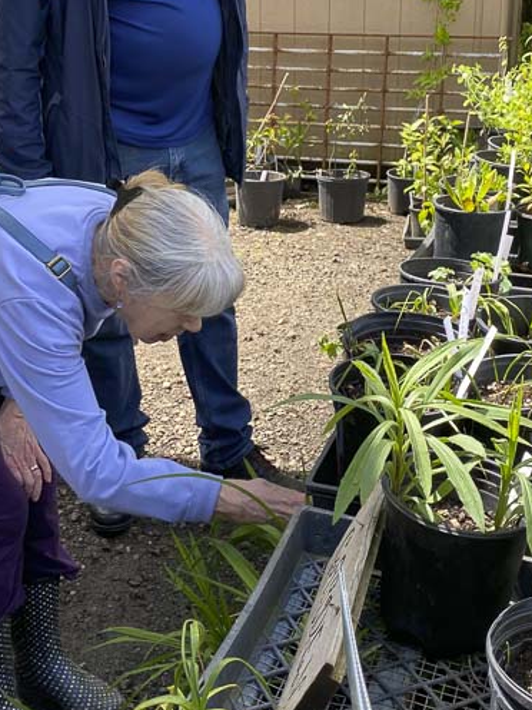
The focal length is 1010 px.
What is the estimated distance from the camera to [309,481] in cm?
215

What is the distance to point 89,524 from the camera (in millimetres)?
3288

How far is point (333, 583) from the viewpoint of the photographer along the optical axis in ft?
5.23

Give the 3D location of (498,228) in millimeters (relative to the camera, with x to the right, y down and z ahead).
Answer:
(845, -462, 3634)

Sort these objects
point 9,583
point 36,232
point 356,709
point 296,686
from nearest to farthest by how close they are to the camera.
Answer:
point 356,709, point 296,686, point 36,232, point 9,583

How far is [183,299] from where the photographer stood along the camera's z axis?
168 centimetres

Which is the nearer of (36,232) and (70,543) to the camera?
(36,232)

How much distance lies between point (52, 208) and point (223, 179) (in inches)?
57.7

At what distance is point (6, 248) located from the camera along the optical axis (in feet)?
5.63

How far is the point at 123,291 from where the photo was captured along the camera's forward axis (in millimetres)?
1706

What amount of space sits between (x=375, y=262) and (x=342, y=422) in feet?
12.3

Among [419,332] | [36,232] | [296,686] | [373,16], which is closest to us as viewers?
[296,686]

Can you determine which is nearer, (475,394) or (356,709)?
(356,709)

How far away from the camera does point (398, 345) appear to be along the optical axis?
267 cm

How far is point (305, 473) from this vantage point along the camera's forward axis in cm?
352

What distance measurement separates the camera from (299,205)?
7.14 m

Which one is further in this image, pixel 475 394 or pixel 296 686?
pixel 475 394

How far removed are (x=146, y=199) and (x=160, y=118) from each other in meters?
1.36

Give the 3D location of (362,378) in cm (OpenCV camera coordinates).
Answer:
(24, 6, 253)

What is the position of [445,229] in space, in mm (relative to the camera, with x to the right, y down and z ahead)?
(666, -466, 3709)

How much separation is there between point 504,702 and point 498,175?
2.89 metres

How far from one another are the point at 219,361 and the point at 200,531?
21.4 inches

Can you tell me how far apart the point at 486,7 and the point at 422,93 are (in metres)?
0.79
